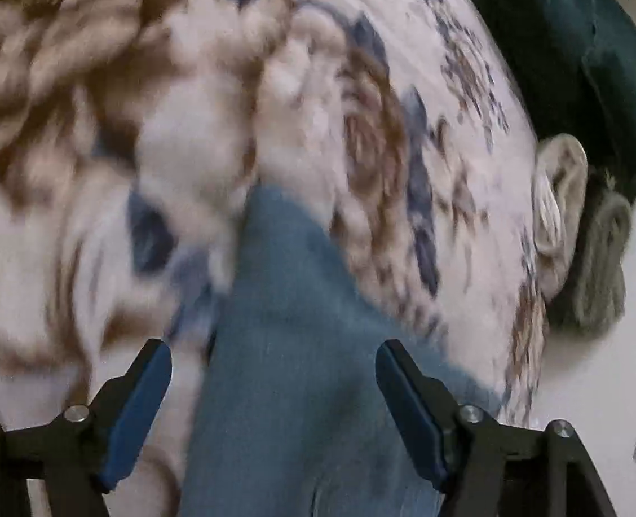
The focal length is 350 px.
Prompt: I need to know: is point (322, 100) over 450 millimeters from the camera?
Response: no

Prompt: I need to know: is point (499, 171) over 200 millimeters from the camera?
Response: yes

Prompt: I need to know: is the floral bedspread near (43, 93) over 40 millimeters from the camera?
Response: yes

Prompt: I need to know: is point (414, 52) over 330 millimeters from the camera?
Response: no

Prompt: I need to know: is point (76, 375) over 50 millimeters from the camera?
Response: yes

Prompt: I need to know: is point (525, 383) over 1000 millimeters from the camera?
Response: no

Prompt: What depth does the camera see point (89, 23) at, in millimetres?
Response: By my estimate, point (89, 23) is 100 millimeters from the camera.

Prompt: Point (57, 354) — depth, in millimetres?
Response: The estimated depth of point (57, 354) from the camera is 100 millimeters.

